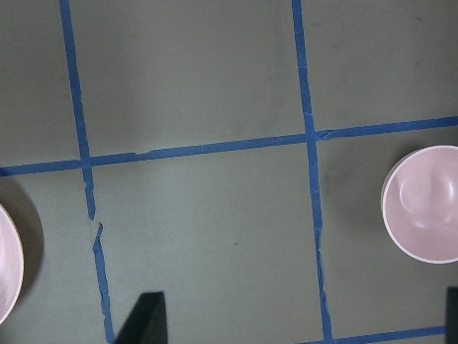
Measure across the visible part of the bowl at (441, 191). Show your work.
Physical size ≈ 12.0 cm
Edges: (433, 147), (449, 262)
Size in the image = √((449 - 433)² + (262 - 147)²) = 116 px
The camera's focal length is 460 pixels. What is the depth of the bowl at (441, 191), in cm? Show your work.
Depth = focal length · physical size / size in the image = 460 · 12.0 / 116 = 47.6 cm
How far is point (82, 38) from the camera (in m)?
0.489
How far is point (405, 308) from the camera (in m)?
0.523
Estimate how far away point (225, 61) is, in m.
0.495
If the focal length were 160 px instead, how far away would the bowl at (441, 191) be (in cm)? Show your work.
Depth = focal length · physical size / size in the image = 160 · 12.0 / 116 = 16.6 cm
